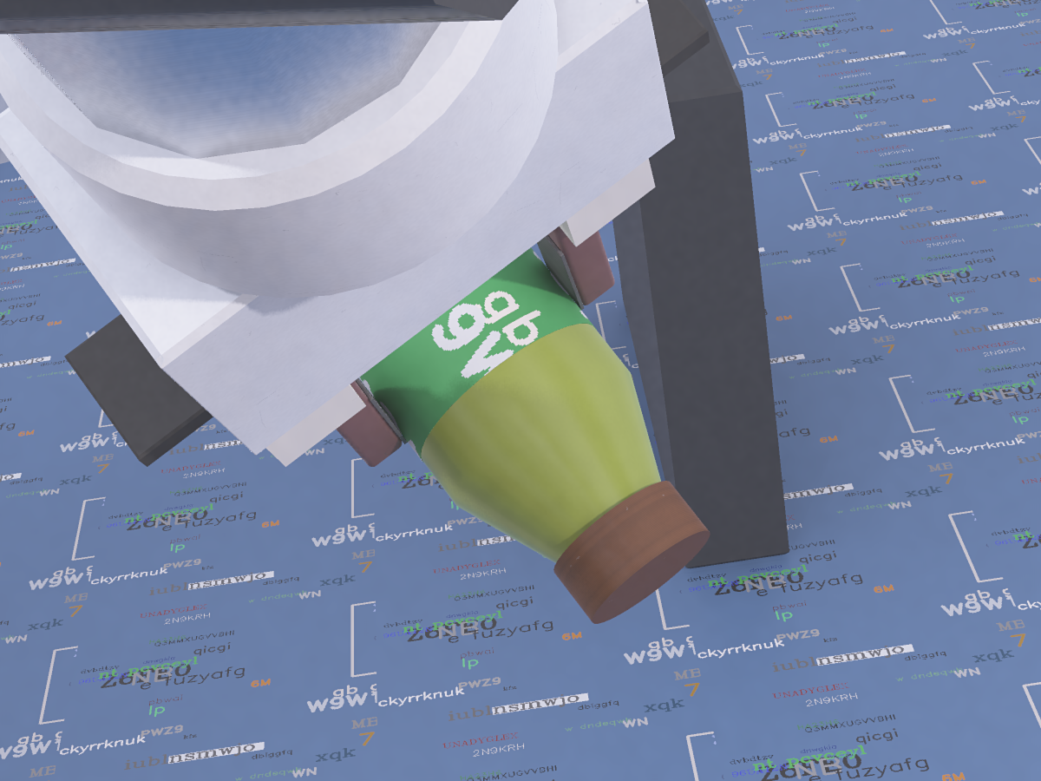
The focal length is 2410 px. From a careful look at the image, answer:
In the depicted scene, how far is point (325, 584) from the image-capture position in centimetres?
207.3

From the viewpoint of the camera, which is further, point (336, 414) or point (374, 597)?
point (374, 597)

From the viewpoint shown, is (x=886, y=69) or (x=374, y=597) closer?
(x=374, y=597)

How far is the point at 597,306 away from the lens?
8.141 feet

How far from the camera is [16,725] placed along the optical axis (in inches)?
76.64

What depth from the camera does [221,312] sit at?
1.116 ft

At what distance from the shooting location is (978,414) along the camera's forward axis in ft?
7.140

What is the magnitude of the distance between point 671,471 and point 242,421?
5.389ft

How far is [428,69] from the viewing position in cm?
29.6

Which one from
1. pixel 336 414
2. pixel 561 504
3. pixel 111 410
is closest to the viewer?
pixel 111 410

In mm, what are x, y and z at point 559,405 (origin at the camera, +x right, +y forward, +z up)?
(8, 478, -3)

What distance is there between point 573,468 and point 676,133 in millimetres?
1374

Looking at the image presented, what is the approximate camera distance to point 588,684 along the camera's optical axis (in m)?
1.887

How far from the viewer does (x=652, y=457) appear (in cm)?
49.1

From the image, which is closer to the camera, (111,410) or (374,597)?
(111,410)

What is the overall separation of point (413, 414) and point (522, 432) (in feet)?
0.084

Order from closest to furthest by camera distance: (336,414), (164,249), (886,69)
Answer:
(164,249), (336,414), (886,69)

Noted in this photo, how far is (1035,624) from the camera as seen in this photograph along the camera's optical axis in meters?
1.875

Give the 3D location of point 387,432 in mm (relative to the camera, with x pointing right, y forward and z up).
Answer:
(-27, 488, -9)

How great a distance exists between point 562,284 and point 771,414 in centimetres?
146.0

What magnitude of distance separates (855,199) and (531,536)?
2186 millimetres

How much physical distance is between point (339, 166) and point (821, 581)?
170.4 centimetres

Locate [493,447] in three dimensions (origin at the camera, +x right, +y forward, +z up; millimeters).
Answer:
(-5, 478, -11)
